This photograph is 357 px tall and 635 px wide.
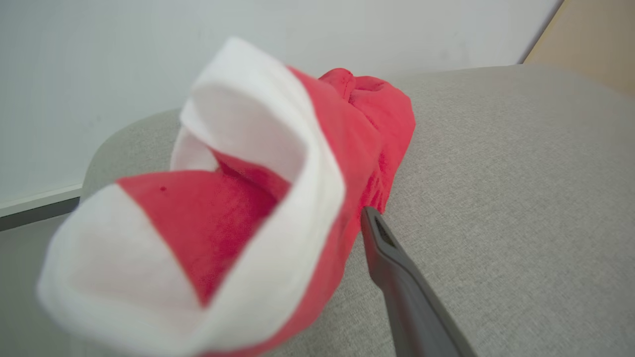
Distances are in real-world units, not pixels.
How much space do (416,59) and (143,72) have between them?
2.037 ft

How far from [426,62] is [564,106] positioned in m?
0.425

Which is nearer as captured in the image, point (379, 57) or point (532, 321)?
point (532, 321)

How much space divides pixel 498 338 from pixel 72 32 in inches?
23.31

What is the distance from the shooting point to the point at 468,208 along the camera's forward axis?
6.90 inches

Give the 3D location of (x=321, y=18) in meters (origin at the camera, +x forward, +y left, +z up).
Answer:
(0.461, -0.008, 0.348)

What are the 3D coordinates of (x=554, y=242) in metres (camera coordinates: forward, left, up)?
(0.160, -0.165, -0.031)

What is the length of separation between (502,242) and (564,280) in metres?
0.041

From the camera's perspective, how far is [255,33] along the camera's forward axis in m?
0.433

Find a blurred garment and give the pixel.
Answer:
(238, 198)

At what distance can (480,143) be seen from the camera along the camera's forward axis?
0.232m

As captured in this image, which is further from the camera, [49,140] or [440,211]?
[49,140]

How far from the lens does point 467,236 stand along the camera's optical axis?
0.159 meters

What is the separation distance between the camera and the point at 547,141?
0.796ft

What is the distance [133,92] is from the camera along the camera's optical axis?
421 millimetres

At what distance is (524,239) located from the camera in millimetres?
161

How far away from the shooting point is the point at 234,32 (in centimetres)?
41.9

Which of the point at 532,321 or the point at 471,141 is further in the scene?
the point at 471,141
